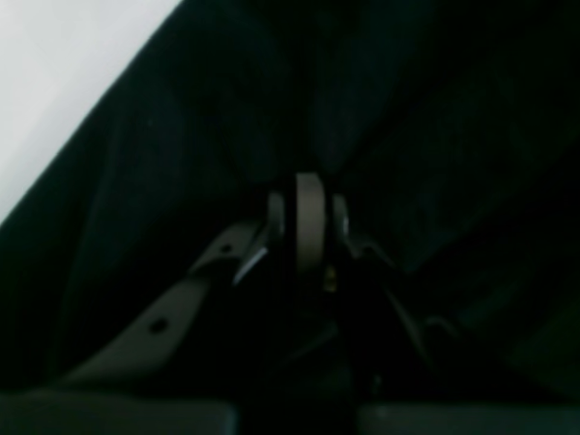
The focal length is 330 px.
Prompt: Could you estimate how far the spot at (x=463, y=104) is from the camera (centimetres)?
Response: about 12.2 cm

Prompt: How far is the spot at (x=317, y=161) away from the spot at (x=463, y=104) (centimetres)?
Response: about 5.9 cm

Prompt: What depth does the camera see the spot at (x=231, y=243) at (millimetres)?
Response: about 90 mm

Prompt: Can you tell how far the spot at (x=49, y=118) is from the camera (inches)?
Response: about 4.9 in

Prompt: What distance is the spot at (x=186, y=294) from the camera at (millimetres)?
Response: about 71 mm

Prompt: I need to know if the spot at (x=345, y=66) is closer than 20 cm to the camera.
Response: yes

